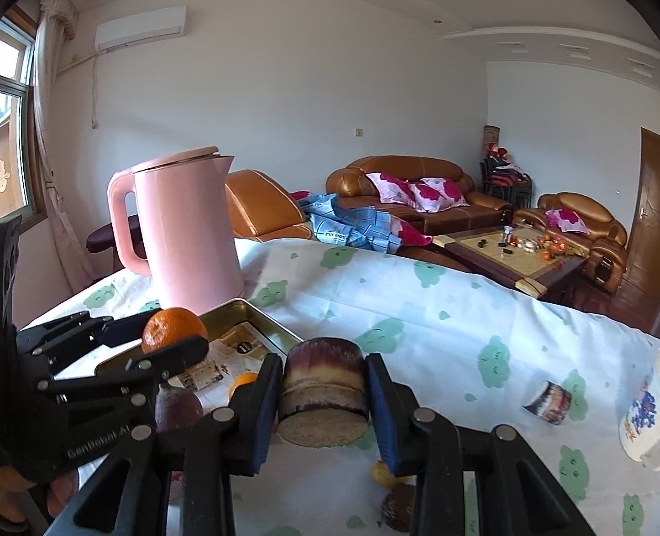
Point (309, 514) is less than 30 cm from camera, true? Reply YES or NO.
YES

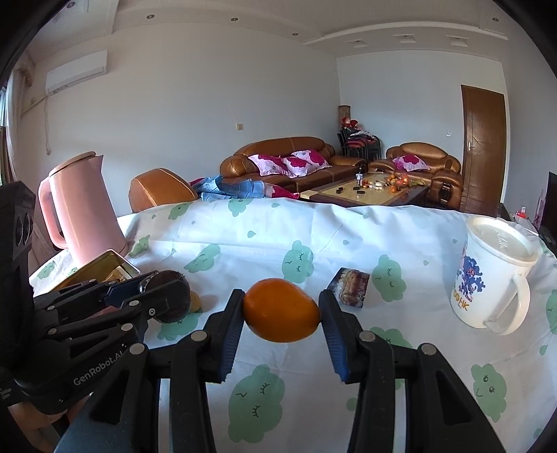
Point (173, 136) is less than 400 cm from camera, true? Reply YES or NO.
YES

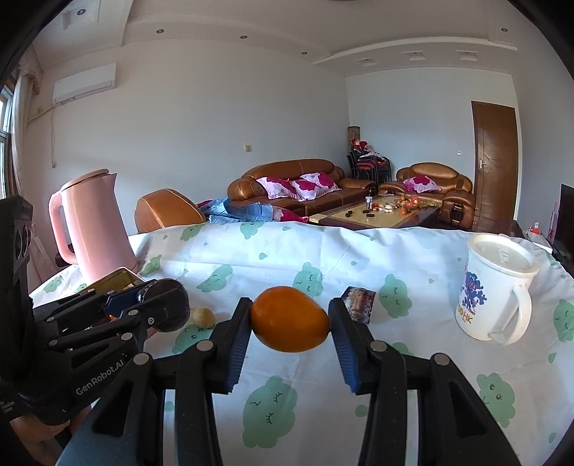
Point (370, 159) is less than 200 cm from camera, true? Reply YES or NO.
NO

